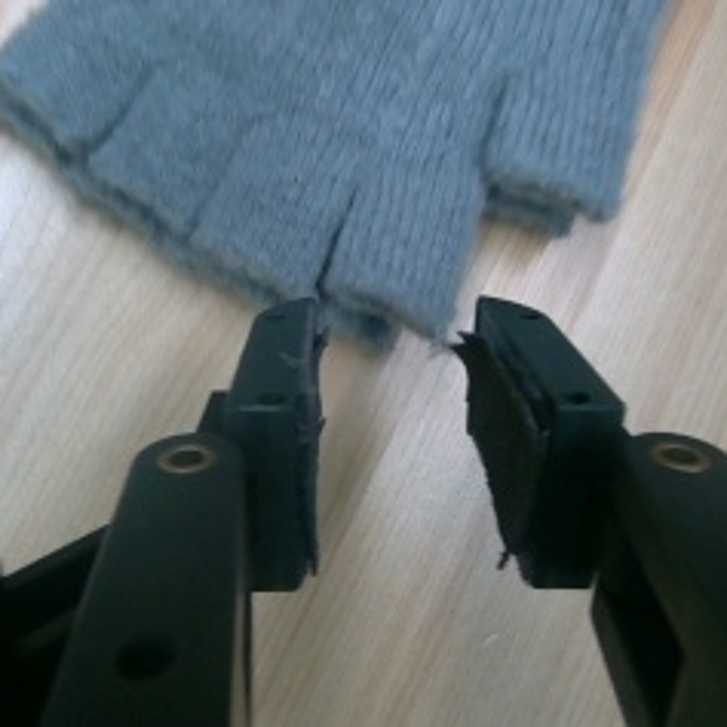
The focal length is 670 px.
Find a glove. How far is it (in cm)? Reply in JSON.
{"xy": [305, 136], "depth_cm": 13.6}
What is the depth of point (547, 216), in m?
0.144
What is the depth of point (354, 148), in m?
0.138
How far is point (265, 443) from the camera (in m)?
0.080
